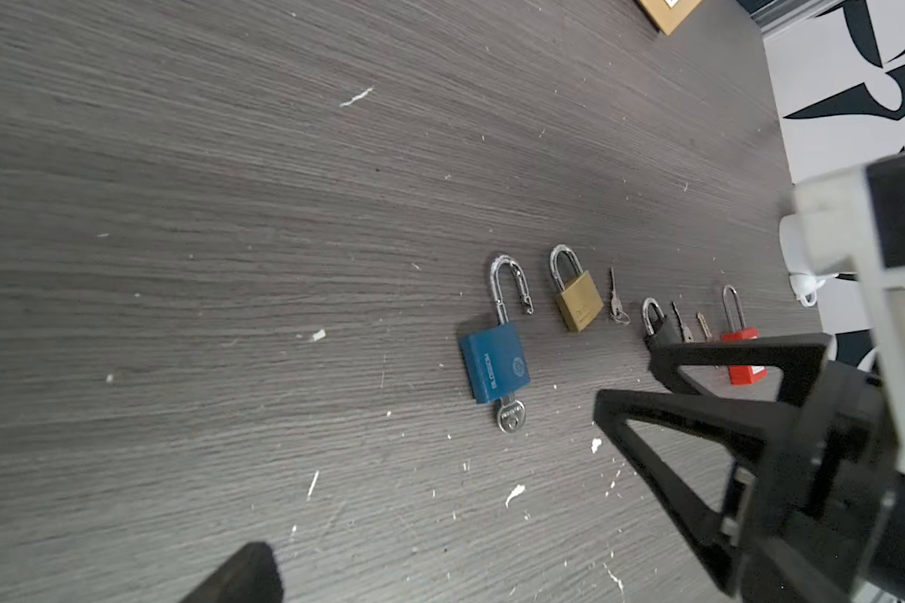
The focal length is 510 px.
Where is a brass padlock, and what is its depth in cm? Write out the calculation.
Pixel: (577, 297)
Endpoints: (556, 245), (589, 324)
Apparent size = sqrt((589 - 556)**2 + (324 - 245)**2) = 86 px
Physical size ~ 5.4 cm
Distance from the camera = focal length * physical size / apparent size = 510 * 5.4 / 86 = 32.0 cm
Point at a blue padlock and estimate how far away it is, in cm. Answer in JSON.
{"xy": [492, 351], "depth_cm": 26.8}
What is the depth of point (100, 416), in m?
0.167
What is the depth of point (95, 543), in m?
0.160
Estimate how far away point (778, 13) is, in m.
0.793
